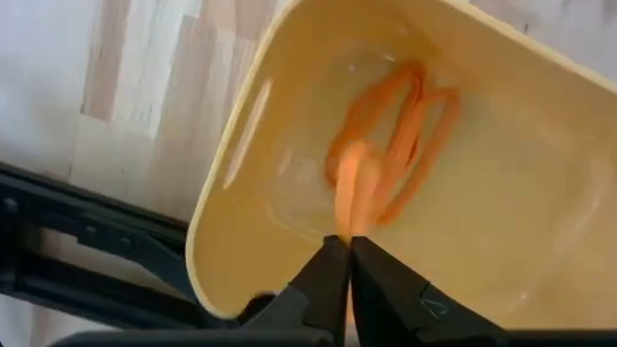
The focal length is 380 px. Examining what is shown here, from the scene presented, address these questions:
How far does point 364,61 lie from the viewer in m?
0.195

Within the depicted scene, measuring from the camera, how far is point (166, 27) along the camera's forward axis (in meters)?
0.198

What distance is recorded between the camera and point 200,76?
8.07 inches

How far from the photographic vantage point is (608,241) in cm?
20.2

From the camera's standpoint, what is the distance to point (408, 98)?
0.657 ft

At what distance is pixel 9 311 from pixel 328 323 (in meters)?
0.294

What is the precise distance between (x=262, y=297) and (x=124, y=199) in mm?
111

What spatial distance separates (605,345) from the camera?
0.112ft

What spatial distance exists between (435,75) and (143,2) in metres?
0.154

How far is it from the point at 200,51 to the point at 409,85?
4.37 inches

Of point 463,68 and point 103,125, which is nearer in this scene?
point 463,68

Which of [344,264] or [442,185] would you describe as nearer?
[344,264]

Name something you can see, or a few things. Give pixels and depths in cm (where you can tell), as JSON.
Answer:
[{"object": "orange rubber band", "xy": [352, 188]}, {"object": "yellow basket", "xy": [545, 206], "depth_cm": 21.4}]

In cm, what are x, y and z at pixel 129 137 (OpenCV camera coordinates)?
(-10.2, -2.0, 21.7)

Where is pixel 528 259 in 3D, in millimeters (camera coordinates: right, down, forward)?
(132, 52, 222)

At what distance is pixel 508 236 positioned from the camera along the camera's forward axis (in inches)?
8.66

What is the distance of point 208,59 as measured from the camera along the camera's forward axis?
202 mm
